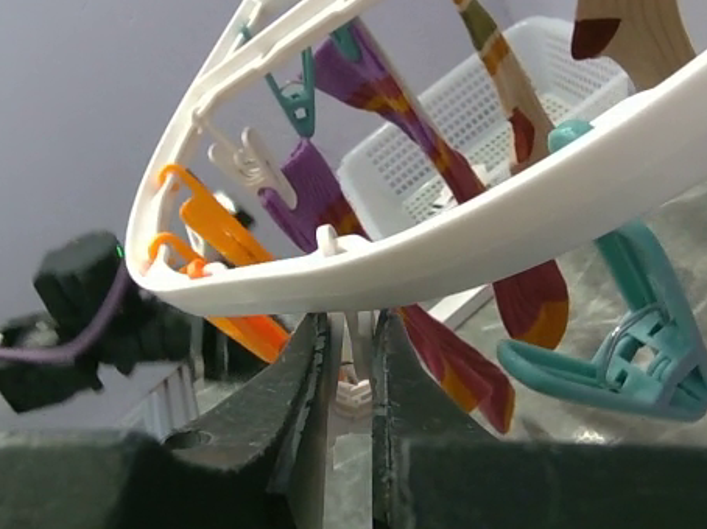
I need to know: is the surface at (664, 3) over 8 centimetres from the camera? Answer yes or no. yes
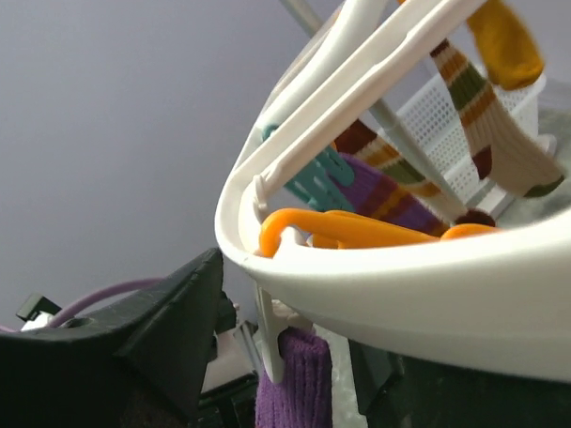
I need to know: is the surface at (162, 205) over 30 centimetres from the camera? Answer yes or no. yes
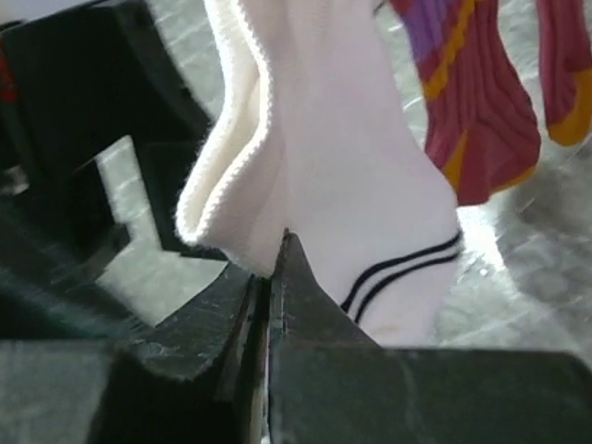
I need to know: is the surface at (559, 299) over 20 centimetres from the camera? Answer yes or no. yes
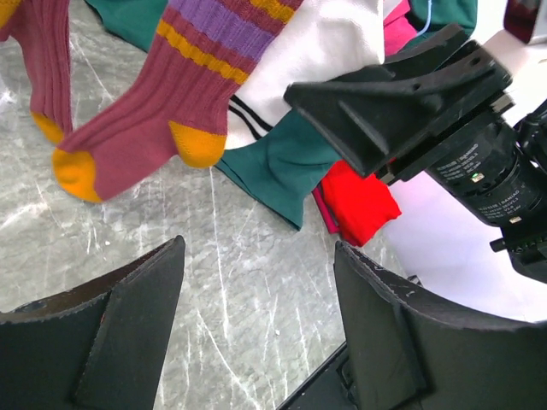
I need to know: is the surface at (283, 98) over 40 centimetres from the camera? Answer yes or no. no
